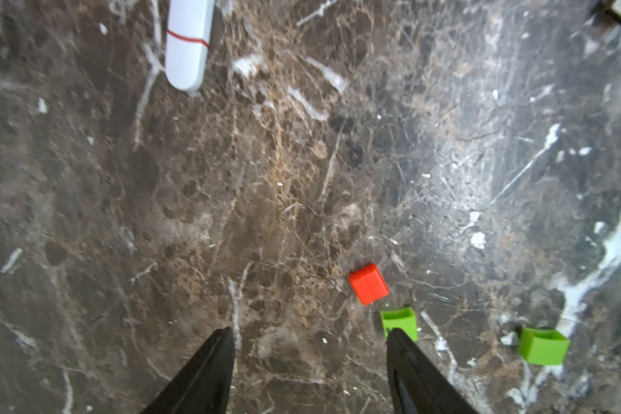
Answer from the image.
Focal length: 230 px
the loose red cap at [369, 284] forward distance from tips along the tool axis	36 mm
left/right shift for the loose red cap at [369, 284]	34 mm to the right
